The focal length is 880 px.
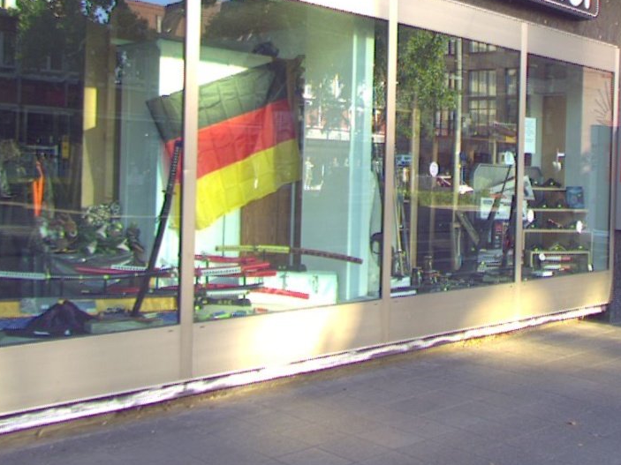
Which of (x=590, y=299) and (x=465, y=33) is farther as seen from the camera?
(x=590, y=299)

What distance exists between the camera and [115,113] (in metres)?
6.19

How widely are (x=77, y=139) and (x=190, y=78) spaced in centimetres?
153

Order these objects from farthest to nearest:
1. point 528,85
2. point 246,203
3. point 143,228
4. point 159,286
point 528,85 > point 246,203 > point 143,228 > point 159,286

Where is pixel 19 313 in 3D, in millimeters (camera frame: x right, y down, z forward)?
(-1611, 431, 4927)

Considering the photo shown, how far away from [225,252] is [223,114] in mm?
969

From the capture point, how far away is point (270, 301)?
598 cm

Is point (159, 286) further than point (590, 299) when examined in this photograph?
No

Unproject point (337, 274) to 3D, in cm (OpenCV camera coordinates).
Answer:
(19, 29, 627)

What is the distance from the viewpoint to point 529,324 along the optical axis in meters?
8.13

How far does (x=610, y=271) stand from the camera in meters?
8.54

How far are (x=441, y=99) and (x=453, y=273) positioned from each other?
11.6ft

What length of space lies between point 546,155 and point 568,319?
6.05 ft

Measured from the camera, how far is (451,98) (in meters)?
10.4

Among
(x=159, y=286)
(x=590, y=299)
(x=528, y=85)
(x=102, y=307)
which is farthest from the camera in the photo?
(x=528, y=85)

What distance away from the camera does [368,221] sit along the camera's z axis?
22.3ft

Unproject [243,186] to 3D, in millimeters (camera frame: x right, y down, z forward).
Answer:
(-485, -322, 6359)

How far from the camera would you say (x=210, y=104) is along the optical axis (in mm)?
6101

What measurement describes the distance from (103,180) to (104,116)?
0.44 meters

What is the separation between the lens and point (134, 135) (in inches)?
240

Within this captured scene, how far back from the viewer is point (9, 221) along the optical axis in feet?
19.1

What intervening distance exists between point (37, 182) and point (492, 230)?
14.0ft

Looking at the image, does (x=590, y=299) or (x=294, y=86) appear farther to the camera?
(x=590, y=299)
